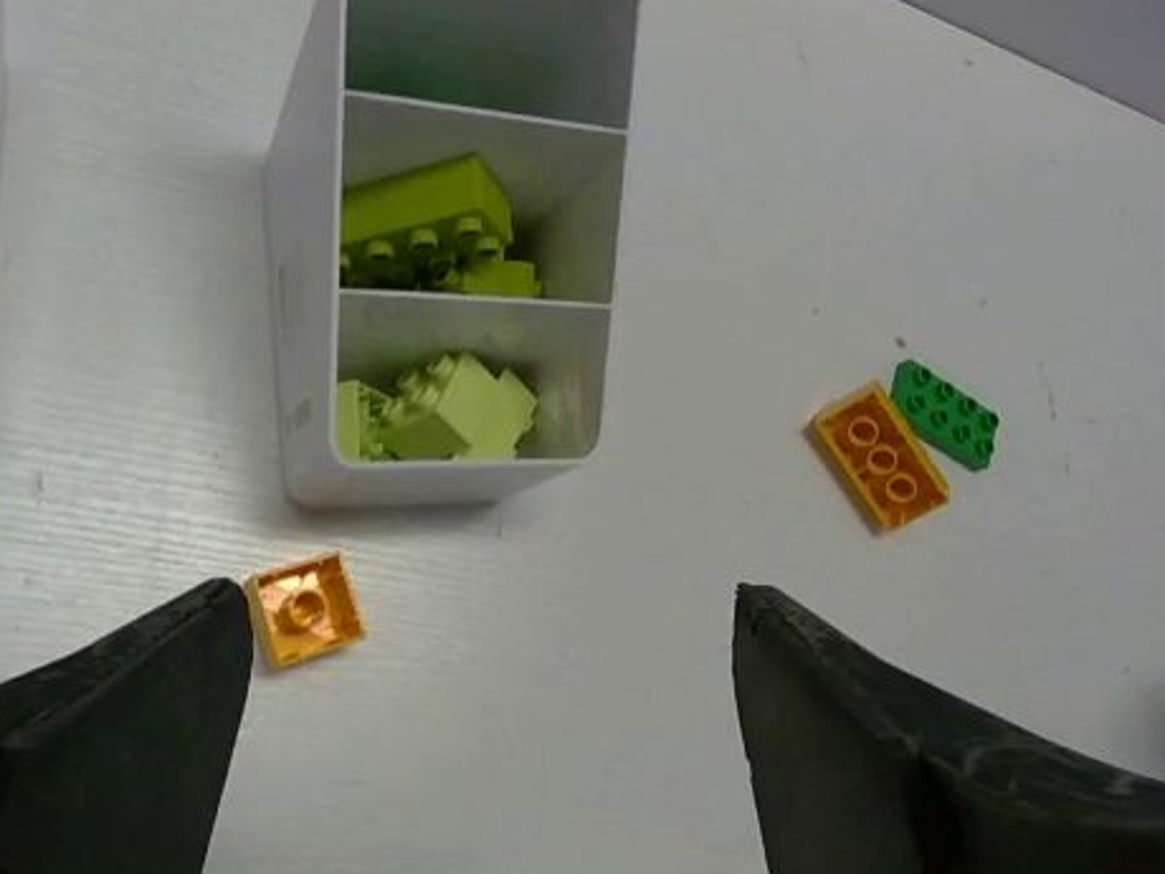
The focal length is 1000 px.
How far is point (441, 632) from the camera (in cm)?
37.5
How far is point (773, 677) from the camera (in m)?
0.124
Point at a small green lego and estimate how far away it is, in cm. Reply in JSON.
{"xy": [950, 419], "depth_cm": 49.8}
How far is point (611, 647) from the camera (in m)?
0.404
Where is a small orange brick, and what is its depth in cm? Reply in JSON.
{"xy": [887, 469], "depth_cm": 45.9}
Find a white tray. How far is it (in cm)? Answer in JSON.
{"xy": [459, 34], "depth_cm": 32.6}
